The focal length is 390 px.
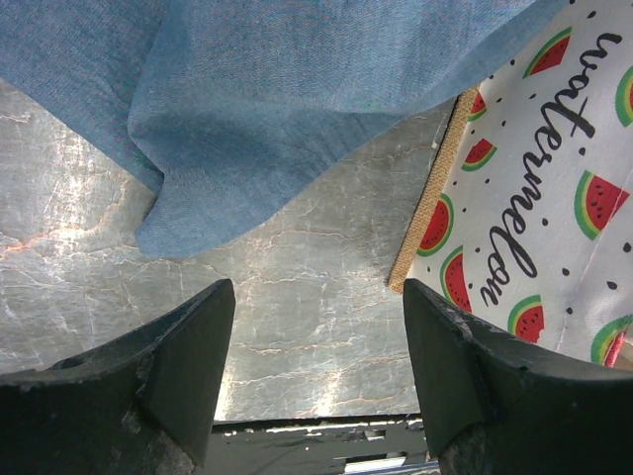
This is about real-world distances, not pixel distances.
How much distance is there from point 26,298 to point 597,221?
0.956 ft

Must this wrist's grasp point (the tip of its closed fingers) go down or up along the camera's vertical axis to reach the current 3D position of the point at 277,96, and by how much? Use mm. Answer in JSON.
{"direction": "up", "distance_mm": 84}

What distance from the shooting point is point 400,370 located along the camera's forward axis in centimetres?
34.0

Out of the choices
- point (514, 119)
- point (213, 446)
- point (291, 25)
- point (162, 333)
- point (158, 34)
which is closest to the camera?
point (162, 333)

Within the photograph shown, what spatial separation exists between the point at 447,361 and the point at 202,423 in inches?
2.72

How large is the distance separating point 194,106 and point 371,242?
0.154 meters

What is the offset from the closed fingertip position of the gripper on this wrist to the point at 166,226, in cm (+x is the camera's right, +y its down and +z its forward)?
(-7.2, -2.4, 3.5)

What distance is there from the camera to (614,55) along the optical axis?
18.5cm

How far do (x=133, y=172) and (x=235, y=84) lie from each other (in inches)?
2.88

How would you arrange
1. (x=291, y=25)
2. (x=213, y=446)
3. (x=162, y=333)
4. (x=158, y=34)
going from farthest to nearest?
(x=213, y=446) > (x=158, y=34) > (x=291, y=25) > (x=162, y=333)

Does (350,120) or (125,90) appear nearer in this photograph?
(125,90)

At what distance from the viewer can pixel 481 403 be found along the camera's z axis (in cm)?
7.6

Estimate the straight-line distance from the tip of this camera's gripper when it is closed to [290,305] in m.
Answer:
0.130

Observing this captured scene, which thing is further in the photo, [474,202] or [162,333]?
[474,202]

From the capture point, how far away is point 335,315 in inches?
11.51

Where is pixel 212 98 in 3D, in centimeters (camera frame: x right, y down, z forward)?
(-5.1, -6.4, 17.8)

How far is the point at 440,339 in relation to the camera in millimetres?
101

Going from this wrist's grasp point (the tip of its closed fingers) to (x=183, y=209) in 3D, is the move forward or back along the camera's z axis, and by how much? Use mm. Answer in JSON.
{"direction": "forward", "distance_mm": 32}

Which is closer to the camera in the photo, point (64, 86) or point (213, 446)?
point (64, 86)

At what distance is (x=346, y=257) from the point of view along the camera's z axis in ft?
0.912

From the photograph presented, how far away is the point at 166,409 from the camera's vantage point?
0.083 metres

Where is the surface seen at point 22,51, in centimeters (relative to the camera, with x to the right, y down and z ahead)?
(-12.7, -7.8, 16.1)

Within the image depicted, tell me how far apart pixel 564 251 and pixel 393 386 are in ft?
0.693

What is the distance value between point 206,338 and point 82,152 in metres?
0.143

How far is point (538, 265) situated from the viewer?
0.641 ft

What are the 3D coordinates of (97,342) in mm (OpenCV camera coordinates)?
(-136, 64, 231)

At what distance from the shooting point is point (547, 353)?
79 mm
